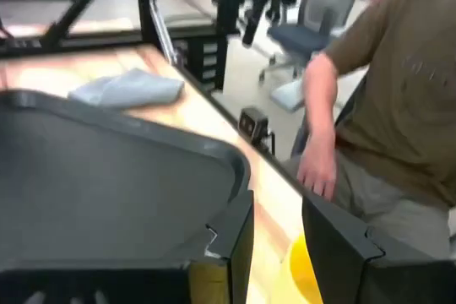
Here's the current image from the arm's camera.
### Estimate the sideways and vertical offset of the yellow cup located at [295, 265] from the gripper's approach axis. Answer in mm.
28 millimetres to the right / 128 millimetres down

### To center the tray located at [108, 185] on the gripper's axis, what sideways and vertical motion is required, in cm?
20.3 centimetres to the left / 10.6 centimetres down

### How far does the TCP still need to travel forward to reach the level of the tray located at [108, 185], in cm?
approximately 22.6 centimetres

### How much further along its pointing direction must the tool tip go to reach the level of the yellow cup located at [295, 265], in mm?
approximately 106 millimetres

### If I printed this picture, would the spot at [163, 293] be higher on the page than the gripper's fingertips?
no

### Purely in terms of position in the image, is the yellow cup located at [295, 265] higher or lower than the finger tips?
lower

